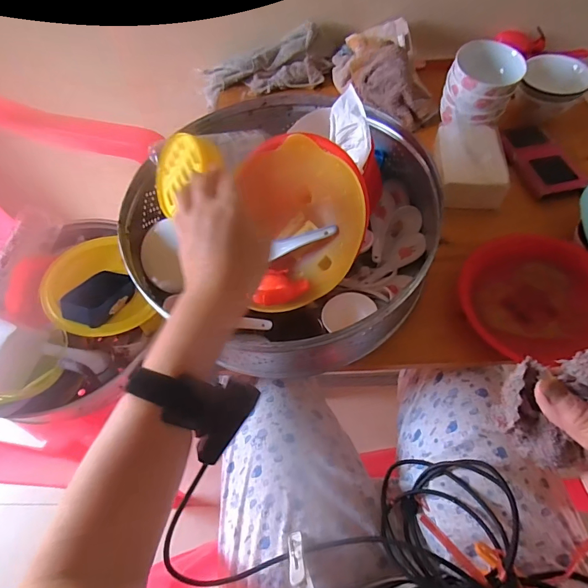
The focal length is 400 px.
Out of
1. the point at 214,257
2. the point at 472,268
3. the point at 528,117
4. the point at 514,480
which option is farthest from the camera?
the point at 528,117

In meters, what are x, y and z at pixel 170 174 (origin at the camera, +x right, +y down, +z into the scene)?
(-0.151, -0.146, 0.485)

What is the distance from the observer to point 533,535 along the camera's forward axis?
0.39 metres

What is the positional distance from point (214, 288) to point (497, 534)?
358mm

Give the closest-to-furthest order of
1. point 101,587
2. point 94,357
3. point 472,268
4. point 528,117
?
point 101,587
point 472,268
point 94,357
point 528,117

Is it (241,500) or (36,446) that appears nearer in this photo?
(241,500)

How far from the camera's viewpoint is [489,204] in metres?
0.57

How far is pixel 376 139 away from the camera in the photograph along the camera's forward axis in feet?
1.91

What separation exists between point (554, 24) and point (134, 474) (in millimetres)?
1627

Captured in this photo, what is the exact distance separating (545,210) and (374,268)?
286 millimetres

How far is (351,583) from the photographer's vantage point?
1.261ft

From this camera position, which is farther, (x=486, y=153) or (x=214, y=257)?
(x=486, y=153)

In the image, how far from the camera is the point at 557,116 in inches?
26.10

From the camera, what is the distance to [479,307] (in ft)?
1.65

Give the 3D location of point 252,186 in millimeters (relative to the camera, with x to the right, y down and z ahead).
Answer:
(-54, -139, 515)

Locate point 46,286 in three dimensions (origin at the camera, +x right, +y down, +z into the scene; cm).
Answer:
(-36.0, -1.1, 57.8)

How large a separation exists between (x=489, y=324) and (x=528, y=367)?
220mm

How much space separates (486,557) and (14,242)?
2.561ft

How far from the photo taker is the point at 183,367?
298 mm

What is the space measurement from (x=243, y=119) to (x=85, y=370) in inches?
17.44

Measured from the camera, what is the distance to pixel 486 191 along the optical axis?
559 millimetres

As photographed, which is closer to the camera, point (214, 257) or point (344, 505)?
point (214, 257)

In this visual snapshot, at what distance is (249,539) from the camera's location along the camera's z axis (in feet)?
1.37
